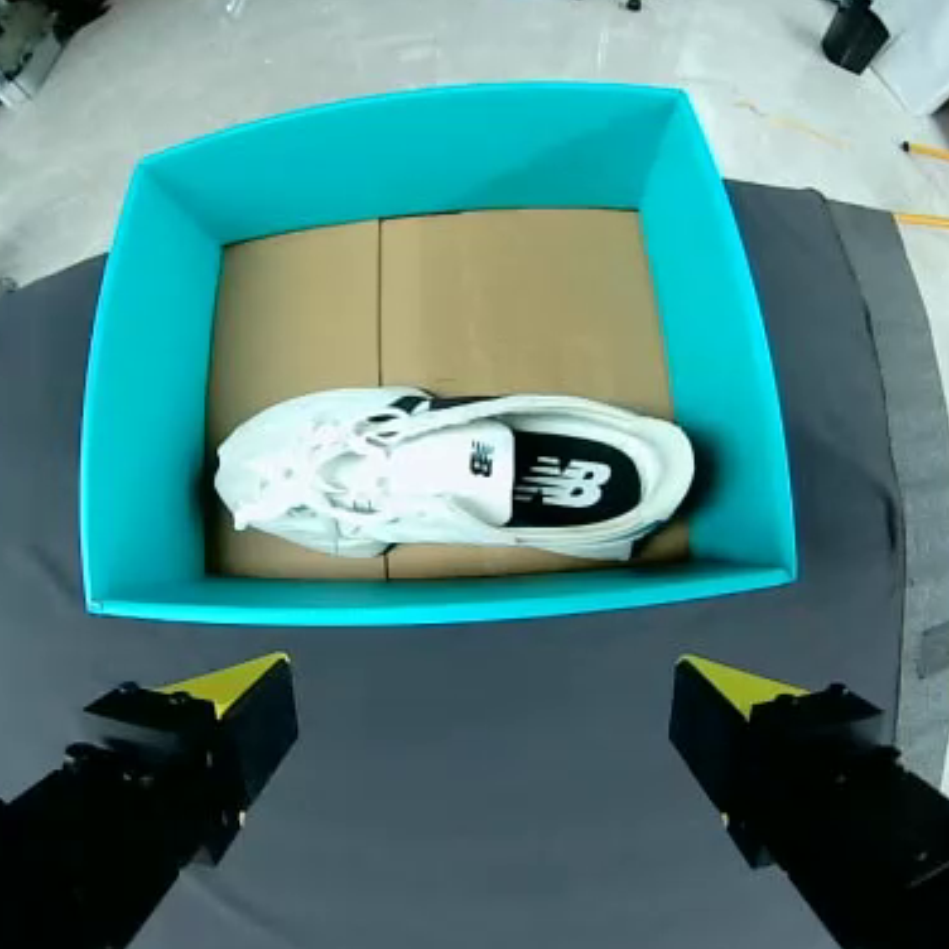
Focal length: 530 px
Side to side, the width of the shoe is about 7 cm.
Out of the shoebox located at (533, 235) and the shoe, the one further from the camera is the shoebox.
